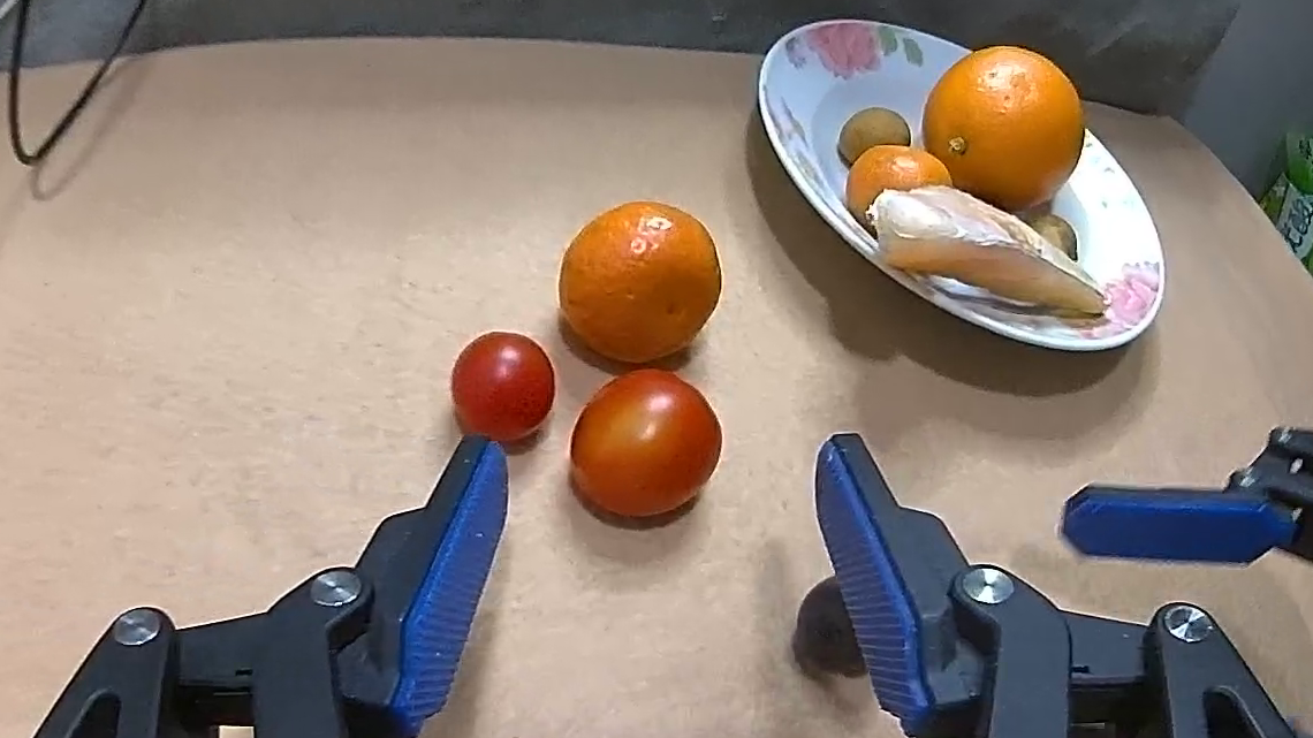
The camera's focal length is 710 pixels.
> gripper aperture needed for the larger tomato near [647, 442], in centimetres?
3.2 centimetres.
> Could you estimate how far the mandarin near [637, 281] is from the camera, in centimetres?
16.6 centimetres.
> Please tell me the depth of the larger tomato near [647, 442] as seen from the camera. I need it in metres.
0.144 metres.
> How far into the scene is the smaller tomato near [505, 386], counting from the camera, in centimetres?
15.1 centimetres.
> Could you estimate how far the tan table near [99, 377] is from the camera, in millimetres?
136 millimetres.
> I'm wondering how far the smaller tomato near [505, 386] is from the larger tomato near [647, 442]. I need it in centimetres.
3.4 centimetres.
